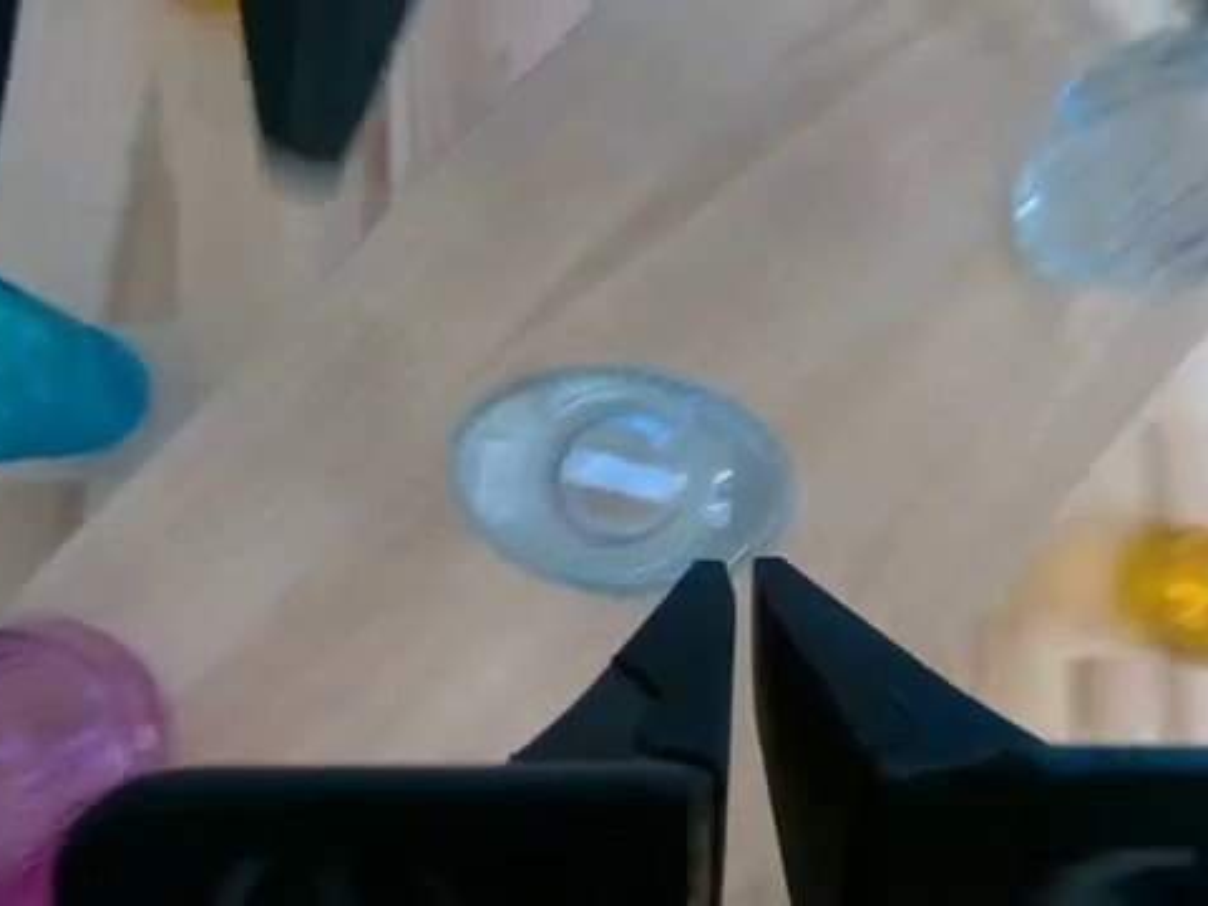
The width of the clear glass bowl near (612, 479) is 6.2 cm.
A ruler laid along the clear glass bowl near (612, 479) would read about 9.2 cm.
